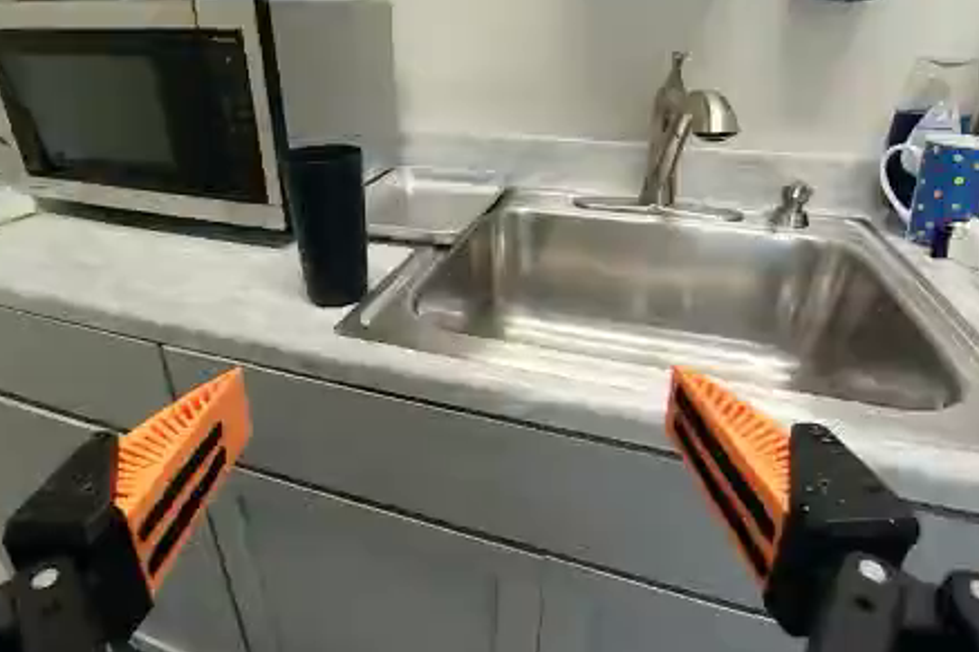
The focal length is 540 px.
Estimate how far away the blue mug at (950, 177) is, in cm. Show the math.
Real size ≈ 11.6 cm
Endpoints: (931, 135), (969, 217)
Apparent size = √((969 - 931)² + (217 - 135)²) = 90 px
Depth = focal length × real size / apparent size = 540 × 11.6 / 90 = 69.6 cm
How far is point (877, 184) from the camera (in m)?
0.836
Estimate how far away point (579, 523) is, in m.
0.511
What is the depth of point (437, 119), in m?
1.052
